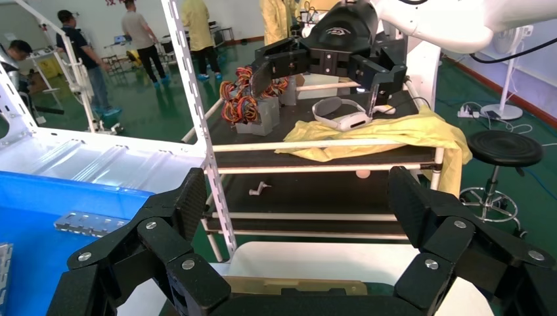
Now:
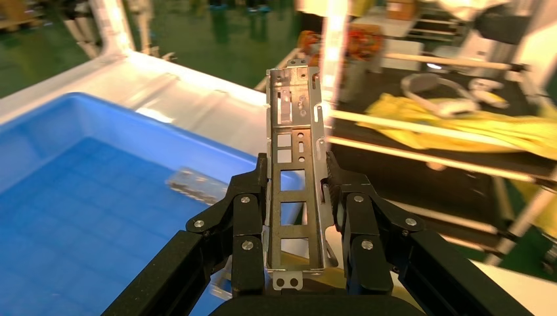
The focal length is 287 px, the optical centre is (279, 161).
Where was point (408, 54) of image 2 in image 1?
[317, 85]
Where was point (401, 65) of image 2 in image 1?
[312, 95]
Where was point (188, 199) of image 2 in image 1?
[74, 235]
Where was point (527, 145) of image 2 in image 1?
[405, 139]
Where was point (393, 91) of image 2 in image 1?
[306, 117]
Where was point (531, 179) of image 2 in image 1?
[420, 166]
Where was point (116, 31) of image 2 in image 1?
[17, 113]
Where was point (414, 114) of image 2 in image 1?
[321, 133]
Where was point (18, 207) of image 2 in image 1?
out of view
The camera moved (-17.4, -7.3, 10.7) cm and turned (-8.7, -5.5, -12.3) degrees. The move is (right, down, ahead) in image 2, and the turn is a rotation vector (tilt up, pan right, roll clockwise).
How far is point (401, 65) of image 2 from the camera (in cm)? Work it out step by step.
Match in image 1: (312, 95)
Lens distortion: small
Without the rotation = (312, 95) rotated by (8.7, 5.5, 12.3) degrees = (362, 58)
Disparity in x = 362 - 401 = -39 px
Pixels from centre = 362 - 279 = 83 px
Depth = (focal length · move right - pixels from centre · move ahead) / disparity = (287 · (-17.4) - 83 · 10.7) / (-39) = (-4993.8 - 888.1) / (-39) = -5881.9 / (-39) = 150.8 cm
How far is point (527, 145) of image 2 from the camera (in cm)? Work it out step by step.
Match in image 1: (405, 139)
Lens distortion: small
Without the rotation = (405, 139) rotated by (8.7, 5.5, 12.3) degrees = (449, 125)
Disparity in x = 449 - 527 = -78 px
Pixels from centre = 449 - 279 = 170 px
Depth = (focal length · move right - pixels from centre · move ahead) / disparity = (287 · (-17.4) - 170 · 10.7) / (-78) = (-4993.8 - 1819) / (-78) = -6812.8 / (-78) = 87.3 cm
